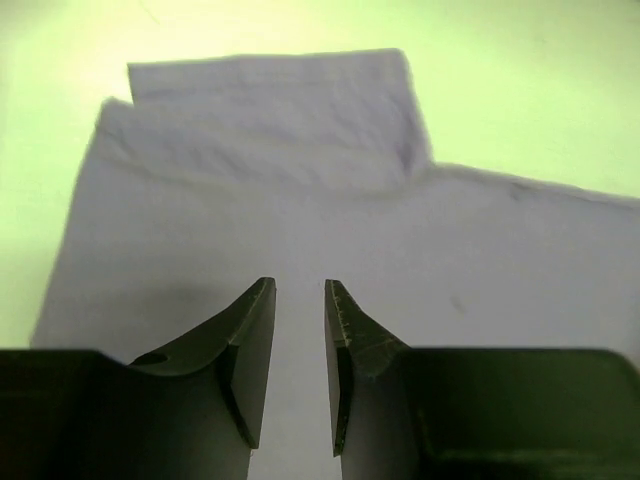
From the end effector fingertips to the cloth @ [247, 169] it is five inches.
